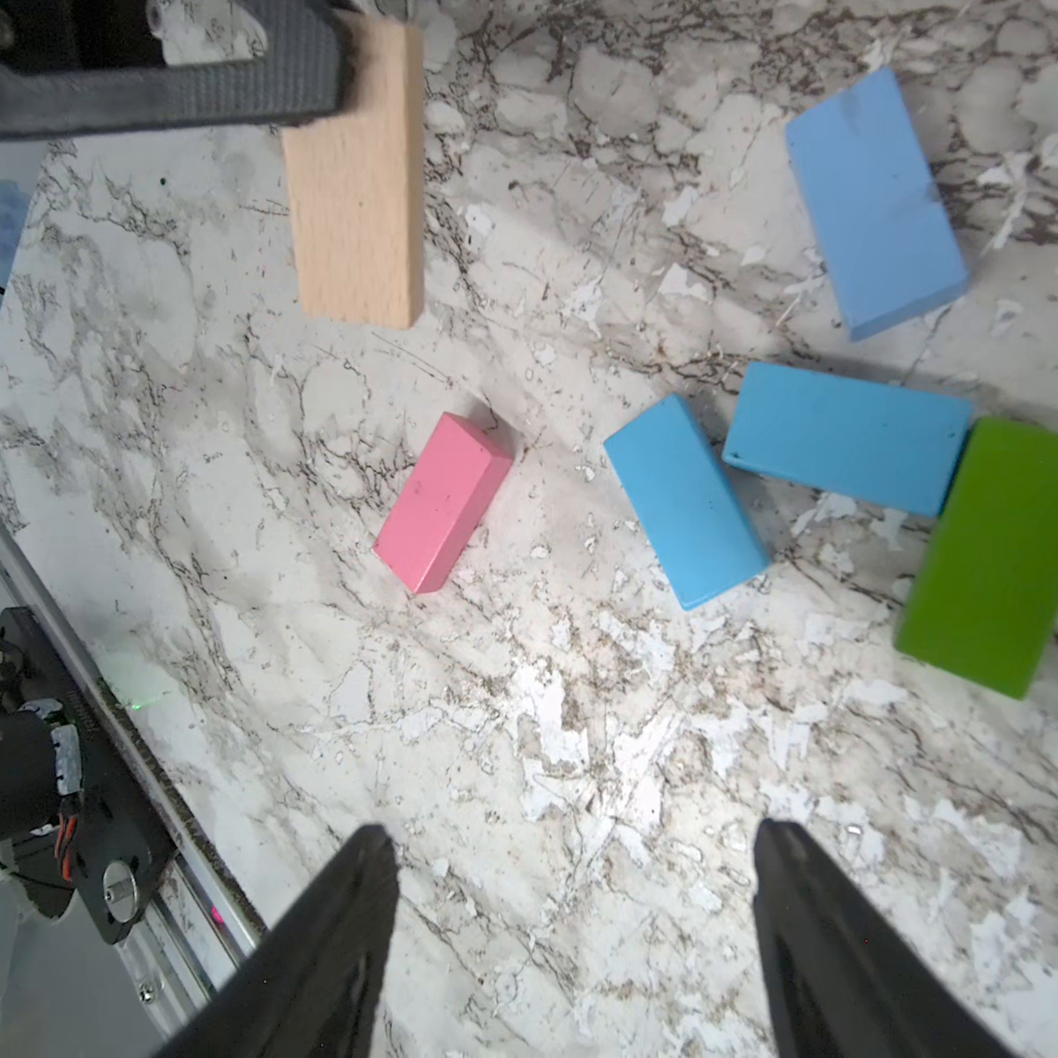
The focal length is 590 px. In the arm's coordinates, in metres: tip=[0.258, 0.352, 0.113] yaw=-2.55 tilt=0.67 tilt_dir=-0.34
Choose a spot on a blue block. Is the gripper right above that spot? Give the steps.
Blue block: pixel (685, 504)
Where the gripper would land: (707, 713)
Gap right in the image: about -0.003 m
Gap up in the image: about 0.062 m
Image right, in the arm's axes = (cos(yaw), sin(yaw)) = (cos(-2.55), sin(-2.55)) = (-0.830, -0.558)
Image up, in the arm's axes = (-sin(yaw), cos(yaw)) = (0.558, -0.830)
Move = gap right * image right + gap up * image up = -0.003 * (-0.830, -0.558) + 0.062 * (0.558, -0.830) = (0.037, -0.050) m
Goal = tip + move = (0.258, 0.352) + (0.037, -0.050) = (0.295, 0.302) m
Length of the move = sqrt(0.037^2 + (-0.050)^2) = 0.062 m
Lined up (within 0.02 m)? 0.062 >= 0.02, so no
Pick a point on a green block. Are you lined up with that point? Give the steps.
Green block: pixel (1006, 553)
Where the gripper would land: (707, 713)
Gap right in the image: about 0.077 m
Gap up in the image: about 0.048 m
Image right, in the arm's axes = (cos(yaw), sin(yaw)) = (cos(-2.55), sin(-2.55)) = (-0.830, -0.558)
Image up, in the arm's axes = (-sin(yaw), cos(yaw)) = (0.558, -0.830)
Move = gap right * image right + gap up * image up = 0.077 * (-0.830, -0.558) + 0.048 * (0.558, -0.830) = (-0.037, -0.083) m
Goal = tip + move = (0.258, 0.352) + (-0.037, -0.083) = (0.221, 0.269) m
Length of the move = sqrt((-0.037)^2 + (-0.083)^2) = 0.091 m
Lined up (within 0.02 m)? 0.091 >= 0.02, so no
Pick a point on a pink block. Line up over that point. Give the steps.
Pink block: pixel (445, 504)
Where the gripper would land: (707, 713)
Gap right in the image: about -0.093 m
Gap up in the image: about 0.065 m
Image right, in the arm's axes = (cos(yaw), sin(yaw)) = (cos(-2.55), sin(-2.55)) = (-0.830, -0.558)
Image up, in the arm's axes = (-sin(yaw), cos(yaw)) = (0.558, -0.830)
Move = gap right * image right + gap up * image up = -0.093 * (-0.830, -0.558) + 0.065 * (0.558, -0.830) = (0.113, -0.002) m
Goal = tip + move = (0.258, 0.352) + (0.113, -0.002) = (0.371, 0.350) m
Length of the move = sqrt(0.113^2 + (-0.002)^2) = 0.113 m
Lined up before the move (within 0.02 m)? 0.113 >= 0.02, so no
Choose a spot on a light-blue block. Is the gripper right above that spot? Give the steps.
Light-blue block: pixel (873, 203)
Where the gripper would land: (707, 713)
Gap right in the image: about 0.050 m
Gap up in the image: about 0.137 m
Image right, in the arm's axes = (cos(yaw), sin(yaw)) = (cos(-2.55), sin(-2.55)) = (-0.830, -0.558)
Image up, in the arm's axes = (-sin(yaw), cos(yaw)) = (0.558, -0.830)
Move = gap right * image right + gap up * image up = 0.050 * (-0.830, -0.558) + 0.137 * (0.558, -0.830) = (0.035, -0.142) m
Goal = tip + move = (0.258, 0.352) + (0.035, -0.142) = (0.293, 0.210) m
Length of the move = sqrt(0.035^2 + (-0.142)^2) = 0.146 m
Lined up (within 0.02 m)? 0.146 >= 0.02, so no
